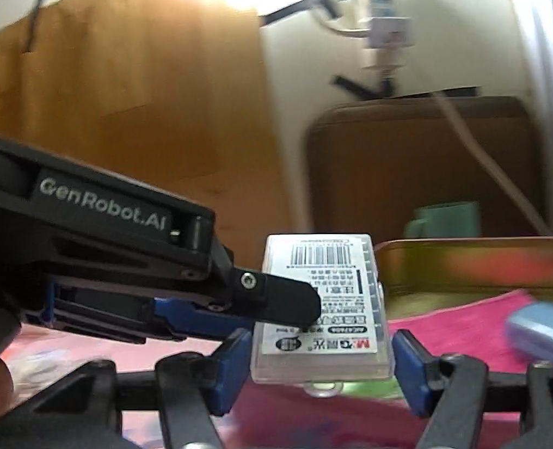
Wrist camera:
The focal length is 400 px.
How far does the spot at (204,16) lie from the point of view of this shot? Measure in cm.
53.6
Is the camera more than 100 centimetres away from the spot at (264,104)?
no
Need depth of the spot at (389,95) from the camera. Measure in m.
0.547
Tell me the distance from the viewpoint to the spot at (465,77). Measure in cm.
53.8
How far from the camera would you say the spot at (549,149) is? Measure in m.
0.513
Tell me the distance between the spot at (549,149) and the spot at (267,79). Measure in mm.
443
